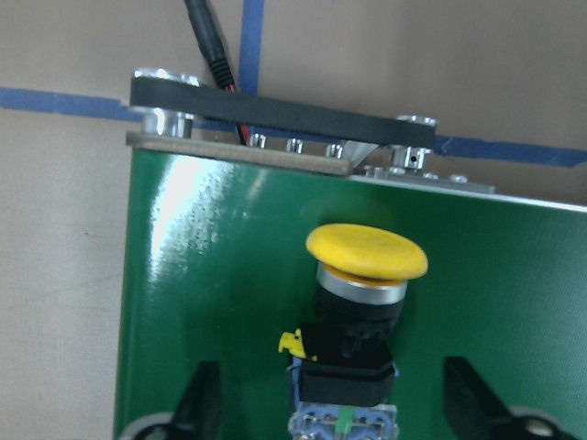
| hand move to the yellow button | Right 0.008 m, then up 0.051 m, then back 0.018 m. |
